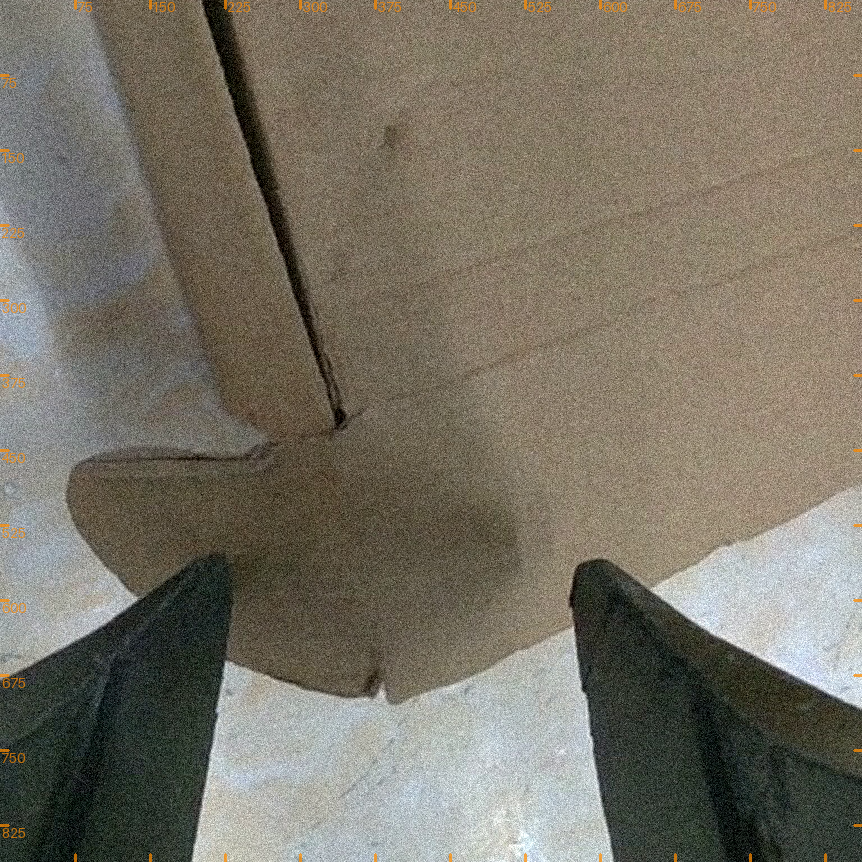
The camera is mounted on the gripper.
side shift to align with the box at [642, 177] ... 3.9 centimetres right
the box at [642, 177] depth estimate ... 14.8 centimetres
